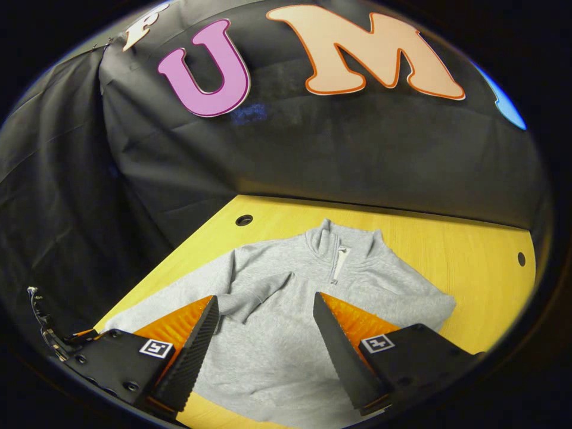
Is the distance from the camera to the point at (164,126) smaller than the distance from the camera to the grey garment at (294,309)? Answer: no
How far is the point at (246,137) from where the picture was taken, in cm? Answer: 46.9 cm, roughly.
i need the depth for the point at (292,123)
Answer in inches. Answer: About 15.8 in from the camera.
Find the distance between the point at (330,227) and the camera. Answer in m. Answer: Somewhere near 0.460 m.
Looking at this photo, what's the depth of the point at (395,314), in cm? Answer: About 21.5 cm.
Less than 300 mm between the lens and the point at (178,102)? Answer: no
